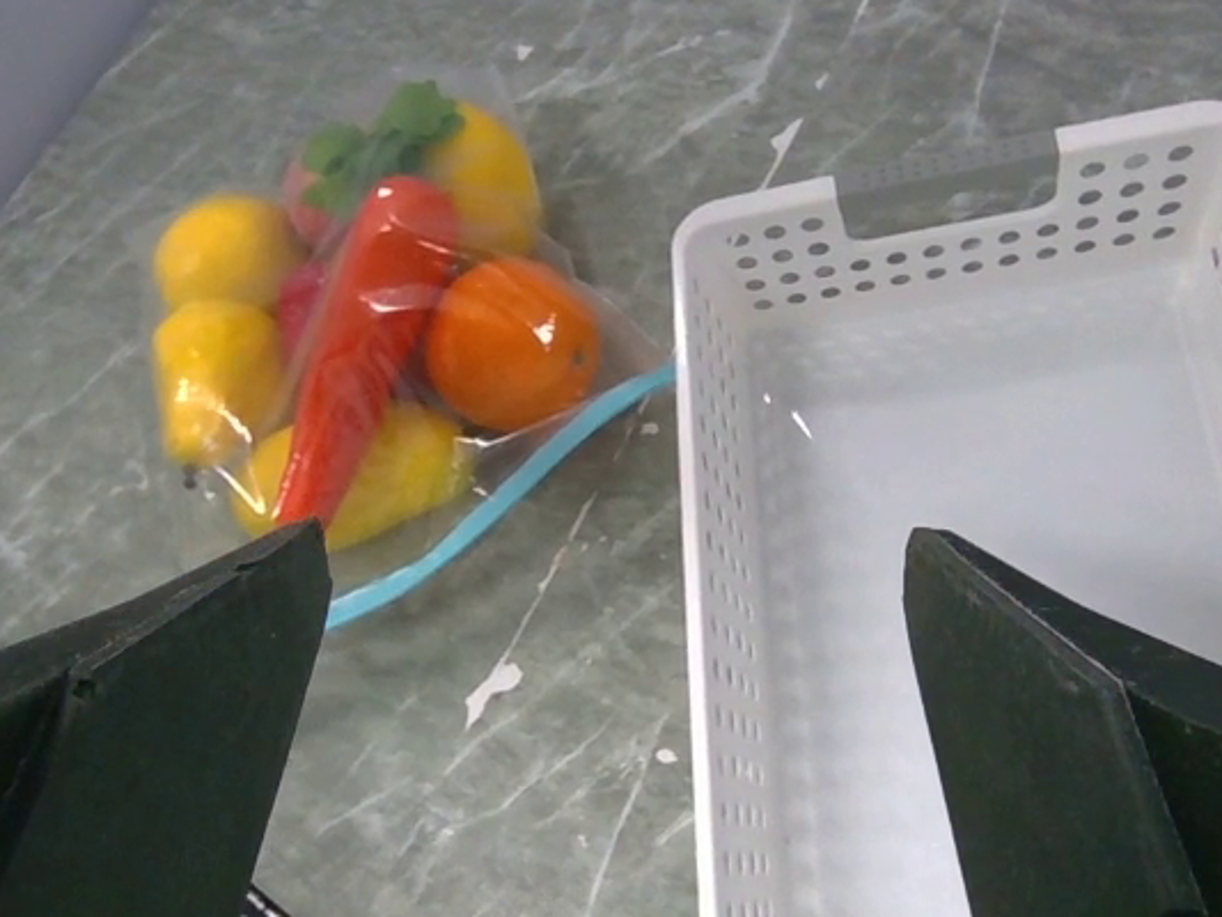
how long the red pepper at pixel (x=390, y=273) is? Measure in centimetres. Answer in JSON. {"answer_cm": 15.0}
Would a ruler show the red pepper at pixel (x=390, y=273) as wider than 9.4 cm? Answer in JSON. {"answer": false}
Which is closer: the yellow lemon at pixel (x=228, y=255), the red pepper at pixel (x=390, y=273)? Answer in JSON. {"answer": "red pepper"}
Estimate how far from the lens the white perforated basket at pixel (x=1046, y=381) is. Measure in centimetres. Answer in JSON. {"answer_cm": 40.4}
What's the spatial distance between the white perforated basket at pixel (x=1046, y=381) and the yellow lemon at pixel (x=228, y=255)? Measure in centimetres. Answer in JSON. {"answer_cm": 38.0}
